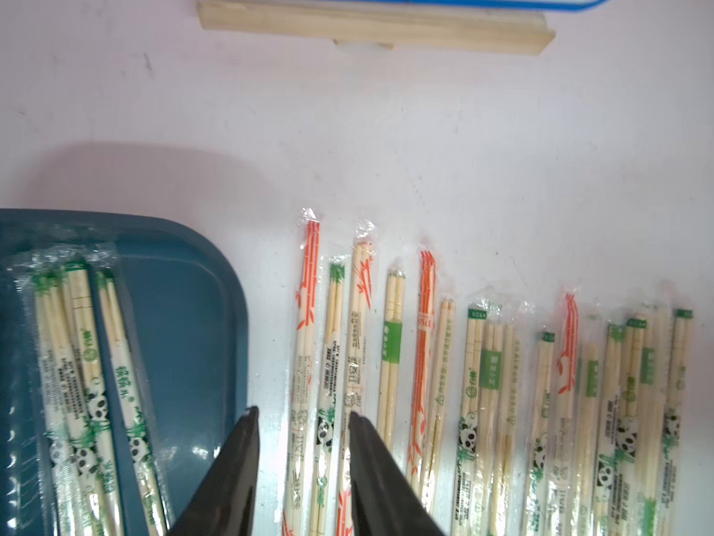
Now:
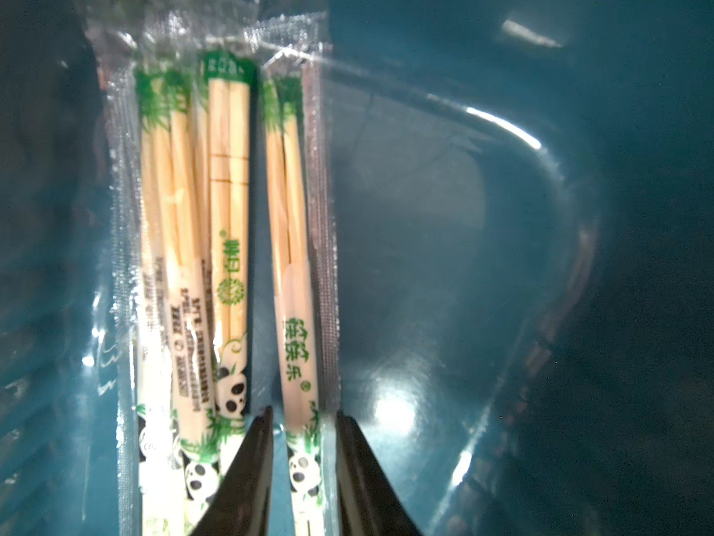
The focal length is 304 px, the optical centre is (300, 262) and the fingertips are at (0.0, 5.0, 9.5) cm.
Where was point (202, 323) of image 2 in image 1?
[75, 373]
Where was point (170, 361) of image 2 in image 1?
[60, 398]
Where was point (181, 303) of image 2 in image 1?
[62, 365]
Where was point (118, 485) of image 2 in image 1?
[39, 488]
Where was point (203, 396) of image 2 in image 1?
[79, 410]
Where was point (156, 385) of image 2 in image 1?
[55, 415]
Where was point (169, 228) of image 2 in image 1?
[53, 334]
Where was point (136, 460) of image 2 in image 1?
[49, 466]
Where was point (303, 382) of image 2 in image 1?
[130, 397]
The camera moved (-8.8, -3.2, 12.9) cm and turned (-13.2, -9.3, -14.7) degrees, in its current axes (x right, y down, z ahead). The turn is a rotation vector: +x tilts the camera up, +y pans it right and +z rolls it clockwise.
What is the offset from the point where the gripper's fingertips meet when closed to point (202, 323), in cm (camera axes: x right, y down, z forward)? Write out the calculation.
Same point in image 1: (75, 373)
Lens distortion: small, but non-square pixels can throw off triangulation
Depth by eye ≈ 8.6 cm
Right of the camera = (x - centre x) * depth / focal length = (202 - 300) * 8.6 / 304 = -2.8 cm
Down from the camera = (y - centre y) * depth / focal length = (323 - 262) * 8.6 / 304 = 1.7 cm
Offset = (right, down, depth) - fingertips = (-2.8, 1.7, 8.6) - (0.0, 5.0, 9.5) = (-2.8, -3.3, -0.9) cm
If I closed now, would that point be between the fingertips? no
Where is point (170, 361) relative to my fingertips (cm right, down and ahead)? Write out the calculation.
Same point in image 1: (60, 398)
Lens distortion: small, but non-square pixels can throw off triangulation
Depth by eye ≈ 9.2 cm
Right of the camera ≈ -4.0 cm
Down from the camera ≈ 2.8 cm
Offset = (right, down, depth) - fingertips = (-4.0, 2.8, 9.2) - (0.0, 5.0, 9.5) = (-4.0, -2.2, -0.3) cm
If I closed now, would that point be between the fingertips? no
